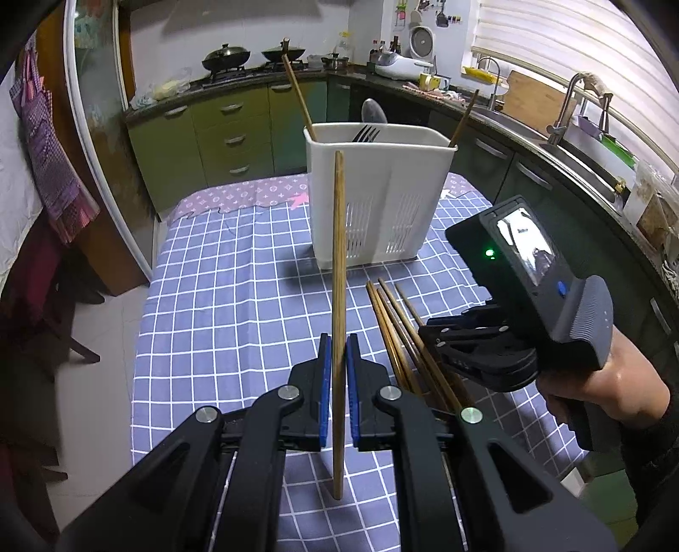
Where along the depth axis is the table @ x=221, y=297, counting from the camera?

Around 11.0 inches.

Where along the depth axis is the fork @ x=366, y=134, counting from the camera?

Around 9.5 inches.

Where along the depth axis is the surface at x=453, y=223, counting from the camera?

Around 15.4 inches.

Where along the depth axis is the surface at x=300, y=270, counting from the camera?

Around 12.3 inches.

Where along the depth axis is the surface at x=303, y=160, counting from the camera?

Around 68.9 inches.

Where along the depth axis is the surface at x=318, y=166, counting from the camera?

Around 8.1 inches.

